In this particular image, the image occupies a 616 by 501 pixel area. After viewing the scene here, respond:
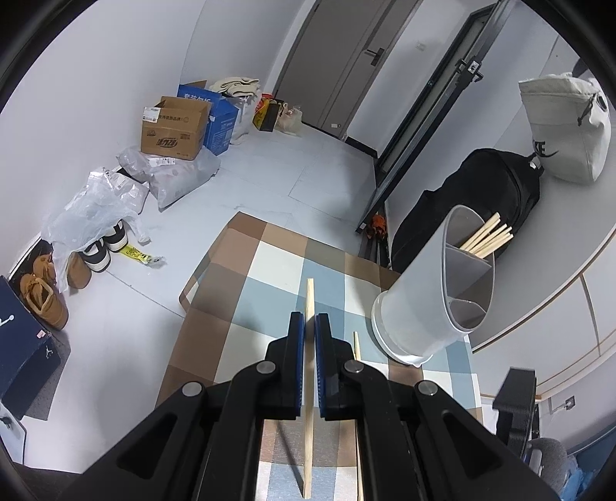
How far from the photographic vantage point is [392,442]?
4.2 cm

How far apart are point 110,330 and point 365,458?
0.714 metres

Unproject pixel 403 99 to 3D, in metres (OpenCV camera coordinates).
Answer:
(0.914, -1.564, 1.734)

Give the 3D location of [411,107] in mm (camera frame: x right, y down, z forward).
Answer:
(923, -1379, 1622)

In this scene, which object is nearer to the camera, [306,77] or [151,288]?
[151,288]

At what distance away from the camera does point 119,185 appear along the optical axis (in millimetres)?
640

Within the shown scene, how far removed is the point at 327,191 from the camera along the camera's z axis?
1.353 meters

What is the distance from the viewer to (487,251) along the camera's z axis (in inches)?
9.02

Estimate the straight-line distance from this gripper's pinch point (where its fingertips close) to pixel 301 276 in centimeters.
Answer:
17.2

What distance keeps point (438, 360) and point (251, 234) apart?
32.9cm

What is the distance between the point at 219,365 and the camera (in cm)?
19.1

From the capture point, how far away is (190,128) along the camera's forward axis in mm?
731

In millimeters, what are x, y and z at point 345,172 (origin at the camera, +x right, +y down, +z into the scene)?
(287, -678, 1672)

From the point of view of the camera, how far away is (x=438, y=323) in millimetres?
205

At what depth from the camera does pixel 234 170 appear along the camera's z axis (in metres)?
1.135

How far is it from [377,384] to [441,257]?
0.172m

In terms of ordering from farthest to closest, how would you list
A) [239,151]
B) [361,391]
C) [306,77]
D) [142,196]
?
[306,77] → [239,151] → [142,196] → [361,391]

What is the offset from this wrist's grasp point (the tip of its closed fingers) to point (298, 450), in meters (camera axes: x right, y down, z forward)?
(-0.007, 0.133, 0.034)

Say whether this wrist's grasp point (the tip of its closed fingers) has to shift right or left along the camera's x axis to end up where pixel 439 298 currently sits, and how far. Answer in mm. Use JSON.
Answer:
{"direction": "right", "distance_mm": 124}

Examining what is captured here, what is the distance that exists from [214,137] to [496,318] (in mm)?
1313

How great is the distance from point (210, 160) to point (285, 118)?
3.315 ft

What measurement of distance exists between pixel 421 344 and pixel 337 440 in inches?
5.42

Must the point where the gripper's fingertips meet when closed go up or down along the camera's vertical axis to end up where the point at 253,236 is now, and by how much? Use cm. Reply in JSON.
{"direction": "up", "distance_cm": 7.1}

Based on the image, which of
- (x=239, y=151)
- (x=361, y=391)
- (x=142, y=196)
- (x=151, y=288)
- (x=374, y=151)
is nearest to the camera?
(x=361, y=391)

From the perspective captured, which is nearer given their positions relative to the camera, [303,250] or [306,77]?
[303,250]

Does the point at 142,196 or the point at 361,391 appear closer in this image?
the point at 361,391

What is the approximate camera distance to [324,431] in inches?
7.28
